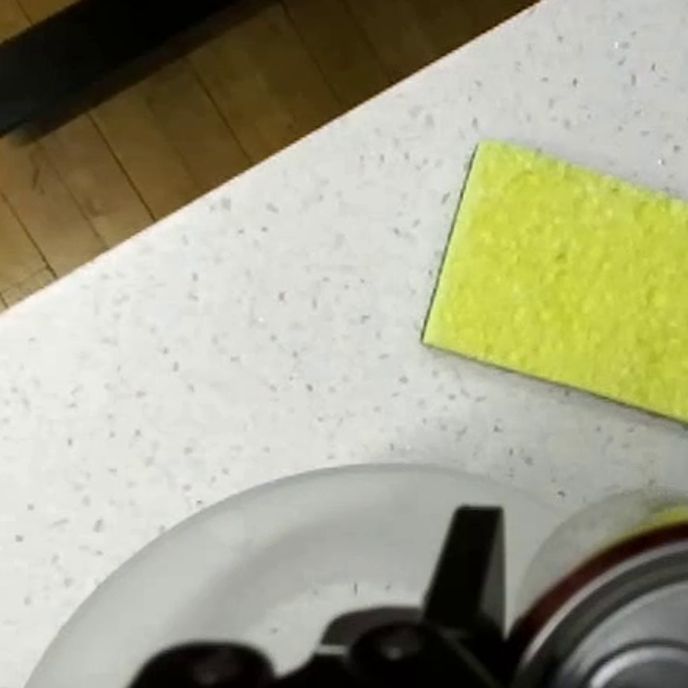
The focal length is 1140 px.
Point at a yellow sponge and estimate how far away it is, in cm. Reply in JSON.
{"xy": [602, 292], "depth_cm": 38.2}
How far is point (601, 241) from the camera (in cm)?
38.1
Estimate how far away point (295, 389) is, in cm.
38.1
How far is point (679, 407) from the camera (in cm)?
38.9
